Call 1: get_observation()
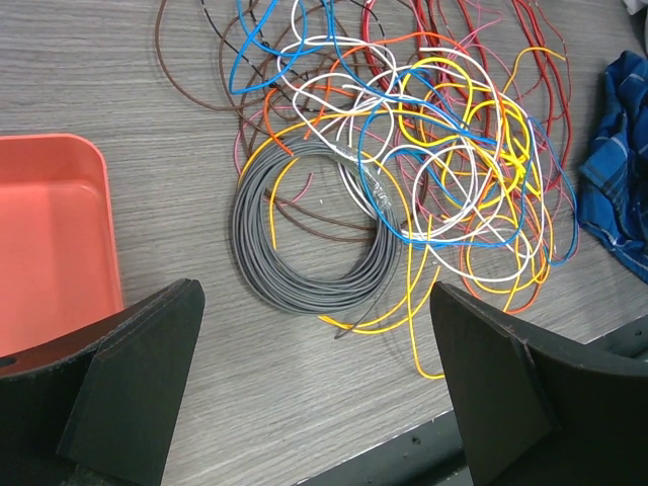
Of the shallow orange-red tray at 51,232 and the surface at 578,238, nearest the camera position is the shallow orange-red tray at 51,232.
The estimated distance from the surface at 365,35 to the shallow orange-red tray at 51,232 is 26.3 centimeters.
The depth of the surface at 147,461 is 10.3 centimeters.
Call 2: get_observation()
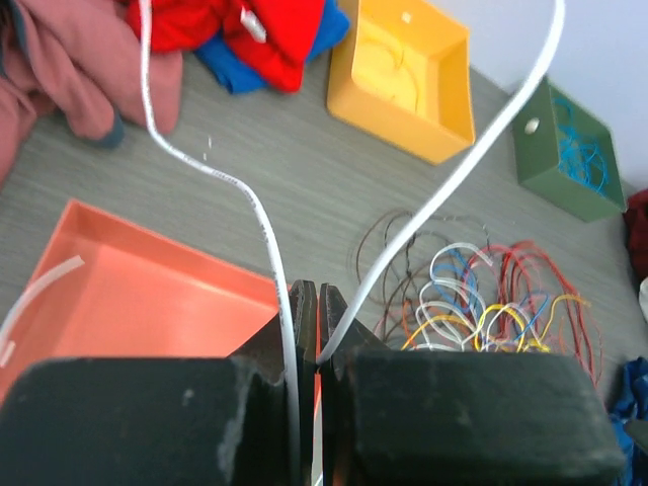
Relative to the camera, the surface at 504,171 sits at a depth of 60.9 centimeters.
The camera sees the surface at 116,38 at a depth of 27.5 centimeters.
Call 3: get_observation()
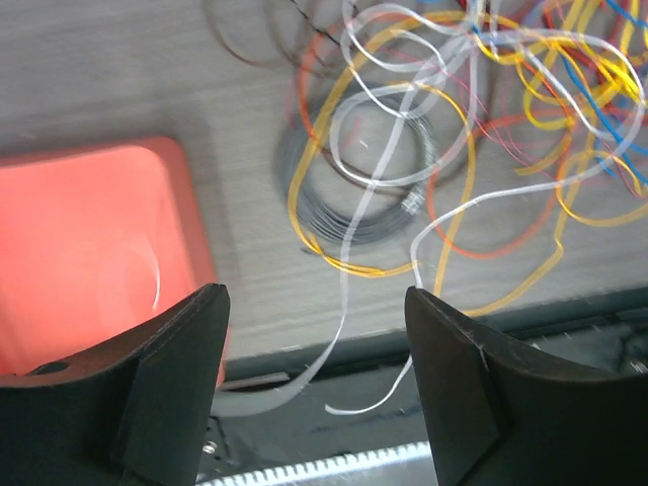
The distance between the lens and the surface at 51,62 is 26.0 centimeters.
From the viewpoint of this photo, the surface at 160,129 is 28.2 centimeters away.
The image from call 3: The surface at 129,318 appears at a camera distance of 33.6 centimeters.
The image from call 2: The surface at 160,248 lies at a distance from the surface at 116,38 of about 15.0 centimeters.
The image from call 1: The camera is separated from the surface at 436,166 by 33.2 centimeters.
